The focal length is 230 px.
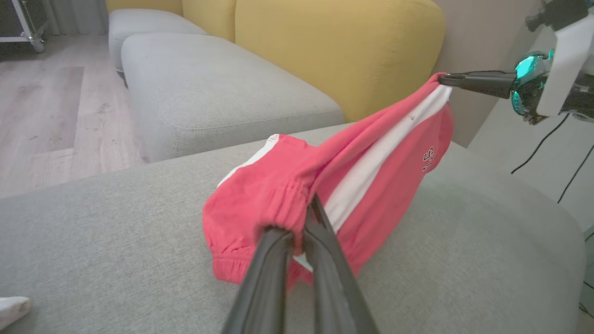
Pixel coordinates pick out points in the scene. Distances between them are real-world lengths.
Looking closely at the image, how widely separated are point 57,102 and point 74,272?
149.7cm

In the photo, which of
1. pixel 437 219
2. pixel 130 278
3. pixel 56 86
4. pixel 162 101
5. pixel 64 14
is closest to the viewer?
pixel 130 278

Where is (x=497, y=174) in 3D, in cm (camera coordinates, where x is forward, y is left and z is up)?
(47.2, -43.0, 0.7)

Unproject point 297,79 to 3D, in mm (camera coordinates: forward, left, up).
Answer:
(856, -1, 371)

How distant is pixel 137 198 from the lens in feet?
0.85

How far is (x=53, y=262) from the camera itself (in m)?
0.19

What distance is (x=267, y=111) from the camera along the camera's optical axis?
1.951ft

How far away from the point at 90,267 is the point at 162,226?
0.215 feet

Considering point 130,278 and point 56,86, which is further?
point 56,86

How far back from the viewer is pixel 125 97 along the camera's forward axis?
1275mm

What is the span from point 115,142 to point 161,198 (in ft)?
3.07

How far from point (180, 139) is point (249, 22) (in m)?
1.05

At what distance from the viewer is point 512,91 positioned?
0.771ft

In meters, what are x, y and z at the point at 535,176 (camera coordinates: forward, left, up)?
(0.845, -0.933, 0.003)

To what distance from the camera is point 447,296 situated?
0.22 meters

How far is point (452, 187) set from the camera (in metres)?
0.38

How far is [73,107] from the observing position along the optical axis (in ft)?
3.62

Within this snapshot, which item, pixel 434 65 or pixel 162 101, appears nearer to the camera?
pixel 162 101

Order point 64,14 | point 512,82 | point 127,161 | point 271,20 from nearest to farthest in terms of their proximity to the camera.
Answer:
point 512,82, point 127,161, point 271,20, point 64,14

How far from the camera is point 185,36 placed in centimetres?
110.9

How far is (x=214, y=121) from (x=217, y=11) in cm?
136.8

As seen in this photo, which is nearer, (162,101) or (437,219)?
(437,219)

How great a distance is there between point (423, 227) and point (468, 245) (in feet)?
0.19
